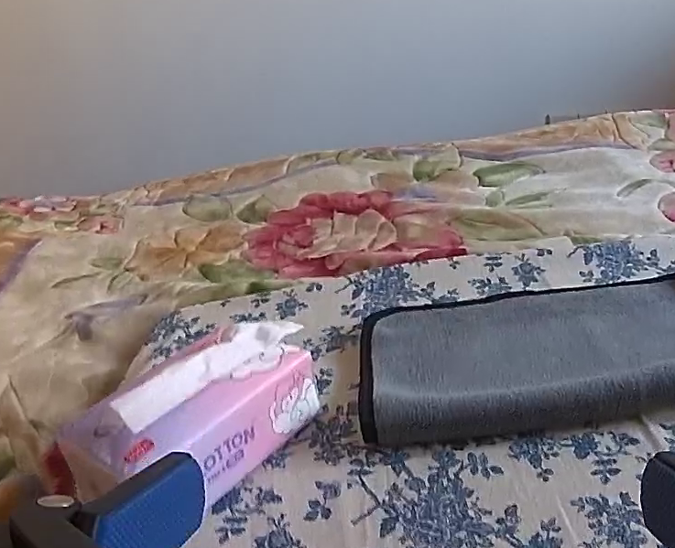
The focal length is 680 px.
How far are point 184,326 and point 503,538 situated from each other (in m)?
0.380

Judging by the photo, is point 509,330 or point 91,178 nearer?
point 509,330

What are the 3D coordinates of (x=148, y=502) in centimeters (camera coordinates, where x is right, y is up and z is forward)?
(-3.5, -4.1, 11.7)

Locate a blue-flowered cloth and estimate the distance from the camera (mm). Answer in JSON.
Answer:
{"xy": [467, 537], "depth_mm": 339}

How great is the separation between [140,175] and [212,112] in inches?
10.68

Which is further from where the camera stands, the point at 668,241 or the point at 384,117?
the point at 384,117

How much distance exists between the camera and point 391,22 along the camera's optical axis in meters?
1.653

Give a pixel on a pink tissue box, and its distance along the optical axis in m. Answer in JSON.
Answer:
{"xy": [211, 409], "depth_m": 0.383}

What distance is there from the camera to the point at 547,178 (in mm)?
899

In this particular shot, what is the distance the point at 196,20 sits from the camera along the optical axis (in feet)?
5.413

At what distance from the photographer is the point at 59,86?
1.718 metres

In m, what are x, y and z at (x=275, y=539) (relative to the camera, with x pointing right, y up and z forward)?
(-0.037, -0.146, 0.358)

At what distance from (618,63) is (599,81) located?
7.6 cm

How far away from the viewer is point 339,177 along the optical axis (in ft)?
3.207

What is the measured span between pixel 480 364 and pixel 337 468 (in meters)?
0.136

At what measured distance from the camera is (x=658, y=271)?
0.592m

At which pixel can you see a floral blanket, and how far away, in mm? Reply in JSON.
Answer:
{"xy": [330, 208], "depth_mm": 895}

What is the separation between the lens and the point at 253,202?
37.15 inches

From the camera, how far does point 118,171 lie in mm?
1825

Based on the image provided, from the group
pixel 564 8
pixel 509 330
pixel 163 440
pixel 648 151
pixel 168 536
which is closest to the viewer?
pixel 168 536
